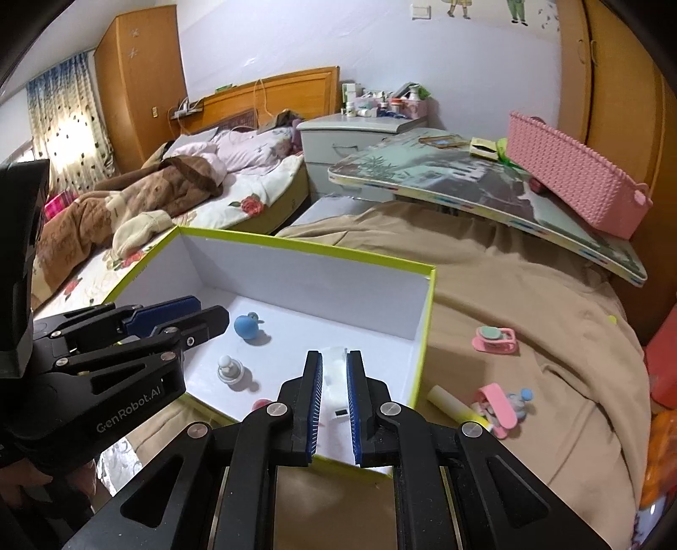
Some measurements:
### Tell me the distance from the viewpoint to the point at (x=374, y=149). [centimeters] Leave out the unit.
50.6

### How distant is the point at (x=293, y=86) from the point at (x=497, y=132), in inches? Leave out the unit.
41.7

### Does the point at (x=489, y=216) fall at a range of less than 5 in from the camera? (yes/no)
no

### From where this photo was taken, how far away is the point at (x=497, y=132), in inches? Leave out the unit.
34.4

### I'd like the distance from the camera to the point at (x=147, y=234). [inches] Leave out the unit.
26.1

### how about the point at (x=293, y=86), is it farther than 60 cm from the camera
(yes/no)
yes

